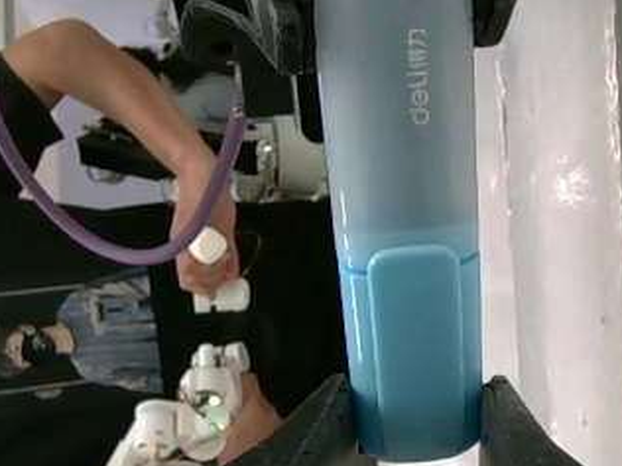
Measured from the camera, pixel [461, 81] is 11 centimetres away.
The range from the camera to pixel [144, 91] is 93 centimetres.
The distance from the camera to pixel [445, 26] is 11 centimetres.
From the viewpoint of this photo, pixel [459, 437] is 13 centimetres away.
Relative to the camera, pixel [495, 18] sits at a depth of 11 centimetres.
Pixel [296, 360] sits 105 centimetres from the camera.
